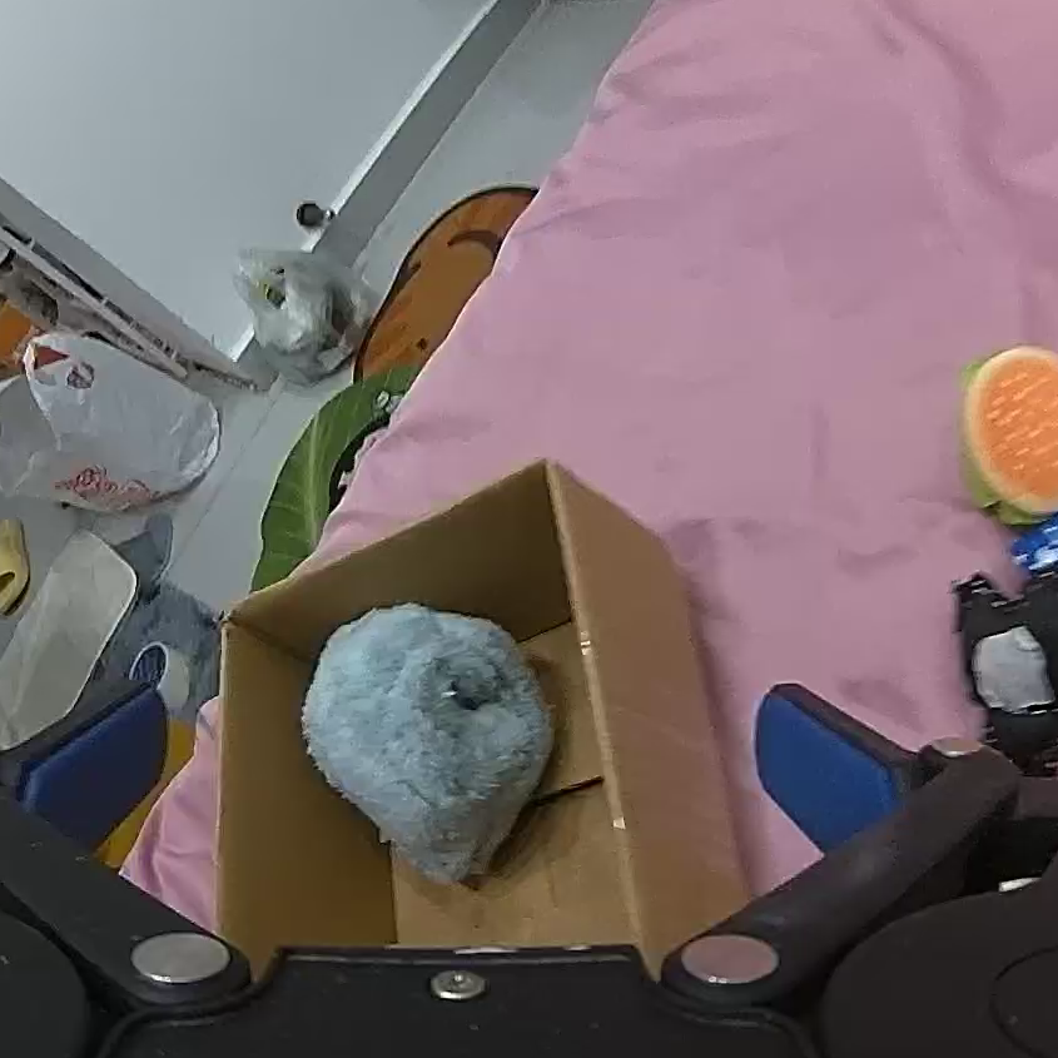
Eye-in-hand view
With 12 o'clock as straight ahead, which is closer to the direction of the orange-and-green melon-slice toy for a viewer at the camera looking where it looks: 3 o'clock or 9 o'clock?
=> 3 o'clock
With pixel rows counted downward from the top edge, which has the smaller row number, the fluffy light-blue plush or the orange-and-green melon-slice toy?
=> the orange-and-green melon-slice toy
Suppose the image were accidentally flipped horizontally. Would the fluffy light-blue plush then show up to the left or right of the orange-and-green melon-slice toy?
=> right
